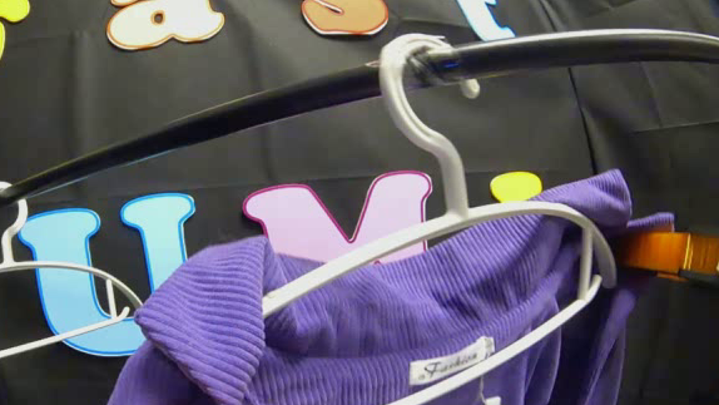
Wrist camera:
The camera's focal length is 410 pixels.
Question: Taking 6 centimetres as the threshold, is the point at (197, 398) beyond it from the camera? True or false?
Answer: True

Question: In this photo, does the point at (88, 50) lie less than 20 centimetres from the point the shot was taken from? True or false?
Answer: False

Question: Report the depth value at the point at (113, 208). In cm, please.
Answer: Somewhere near 56.5 centimetres.

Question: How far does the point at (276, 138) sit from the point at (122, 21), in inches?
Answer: Estimated: 16.1 inches.

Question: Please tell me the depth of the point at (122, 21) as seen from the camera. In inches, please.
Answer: I'd estimate 23.9 inches.

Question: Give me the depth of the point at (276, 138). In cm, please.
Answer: Estimated at 65.7 centimetres.

